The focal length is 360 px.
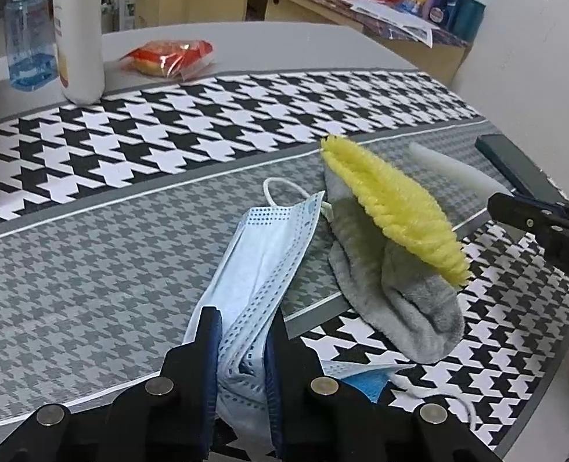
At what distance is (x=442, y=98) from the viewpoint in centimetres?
43.5

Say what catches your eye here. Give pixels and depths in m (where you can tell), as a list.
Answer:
- yellow foam net (394, 203)
- light-blue face mask (266, 249): 0.141 m
- houndstooth cloth (98, 285): 0.155 m
- white foam tube (446, 168): 0.219 m
- grey sock (394, 303): 0.175 m

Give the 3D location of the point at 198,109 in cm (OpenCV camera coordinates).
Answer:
(-6.8, -9.9, 27.2)

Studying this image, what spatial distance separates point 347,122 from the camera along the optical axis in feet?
1.015

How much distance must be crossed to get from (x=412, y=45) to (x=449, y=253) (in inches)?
30.09

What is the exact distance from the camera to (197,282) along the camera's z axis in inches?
6.75

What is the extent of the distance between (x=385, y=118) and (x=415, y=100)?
95 mm

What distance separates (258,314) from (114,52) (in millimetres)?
343

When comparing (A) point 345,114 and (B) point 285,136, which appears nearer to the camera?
(B) point 285,136

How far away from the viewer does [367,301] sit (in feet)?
0.583

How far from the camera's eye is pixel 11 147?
0.197m

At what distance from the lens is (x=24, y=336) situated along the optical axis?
12.6 centimetres

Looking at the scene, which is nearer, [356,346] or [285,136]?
[356,346]

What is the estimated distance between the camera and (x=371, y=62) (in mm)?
450

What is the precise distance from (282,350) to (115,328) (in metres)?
0.091

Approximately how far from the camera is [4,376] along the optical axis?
0.111 m

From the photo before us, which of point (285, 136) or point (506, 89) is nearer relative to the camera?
point (285, 136)

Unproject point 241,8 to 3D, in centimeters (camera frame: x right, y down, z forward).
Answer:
(-10.7, -64.0, 88.5)
